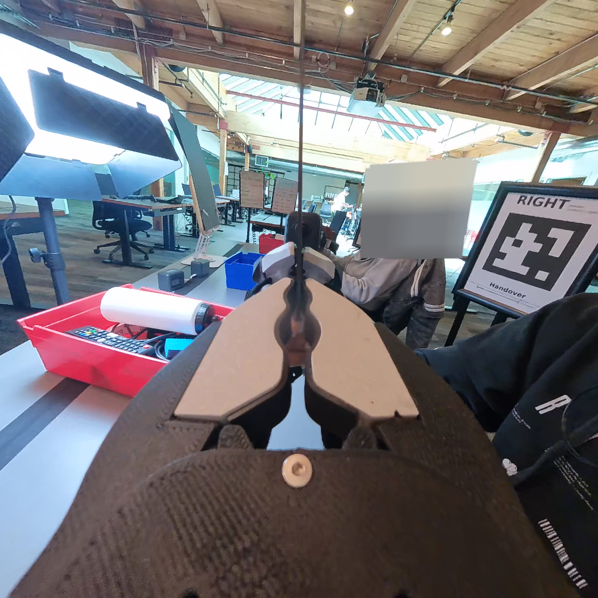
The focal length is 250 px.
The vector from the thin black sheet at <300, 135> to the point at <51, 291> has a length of 299.0 cm.
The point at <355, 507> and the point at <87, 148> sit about 67.5 cm from each other.
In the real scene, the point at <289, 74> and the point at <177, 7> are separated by 177.5 cm, point to point.
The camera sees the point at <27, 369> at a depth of 43.8 cm.
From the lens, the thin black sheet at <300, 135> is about 21.0 cm away.
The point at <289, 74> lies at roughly 421.7 cm from the camera.
